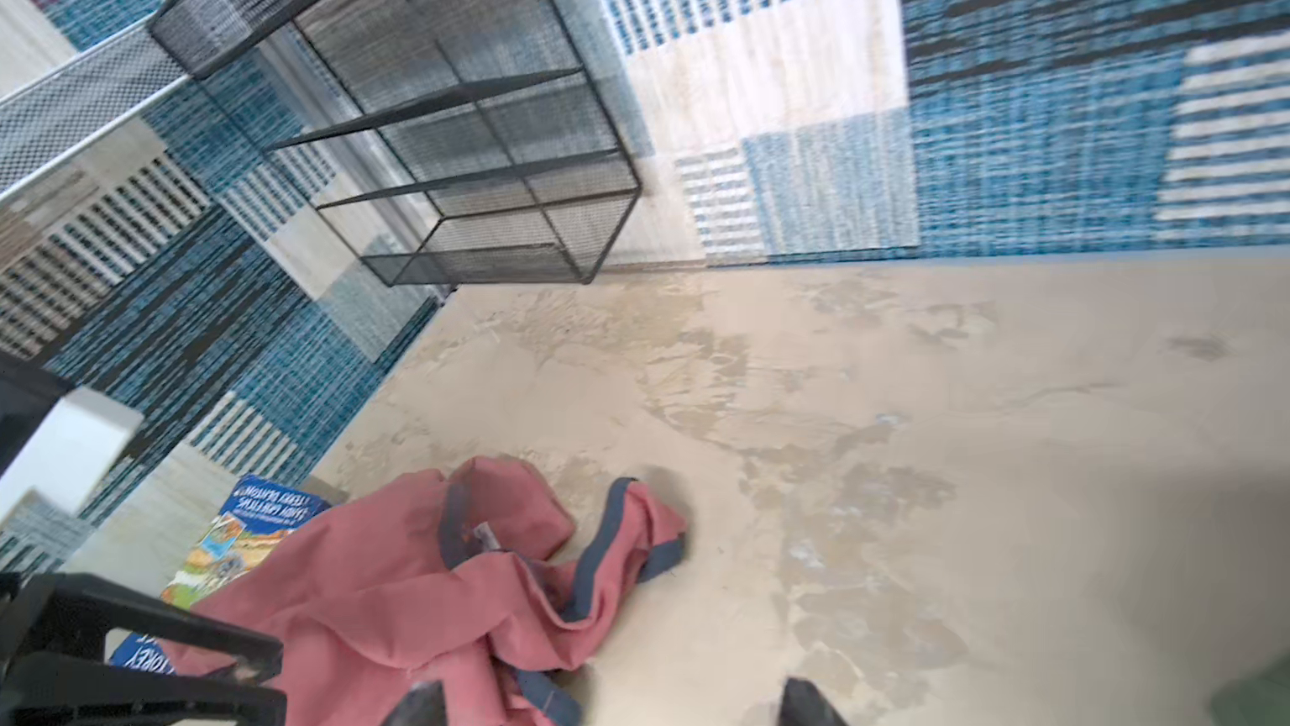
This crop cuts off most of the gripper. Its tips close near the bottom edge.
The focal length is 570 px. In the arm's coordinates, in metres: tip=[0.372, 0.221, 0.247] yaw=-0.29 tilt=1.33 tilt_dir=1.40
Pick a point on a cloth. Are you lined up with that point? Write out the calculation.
Cloth: pixel (387, 597)
Where the gripper would land if lowered straight down: below the picture
Gap right in the picture ≈ -0.227 m
Gap up in the picture ≈ 0.151 m
Picture right, in the arm's axes = (cos(yaw), sin(yaw)) = (cos(-0.29), sin(-0.29)) = (0.958, -0.286)
Picture up, in the arm's axes = (-sin(yaw), cos(yaw)) = (0.286, 0.958)
Move = gap right × picture right + gap up × picture up = -0.227 × (0.958, -0.286) + 0.151 × (0.286, 0.958) = (-0.174, 0.210) m
Goal = tip + move = (0.372, 0.221) + (-0.174, 0.210) = (0.198, 0.431) m
Distance to move = √((-0.174)² + 0.210²) = 0.273 m
Lined up (within 0.02 m)? 0.273 ≥ 0.02, so no
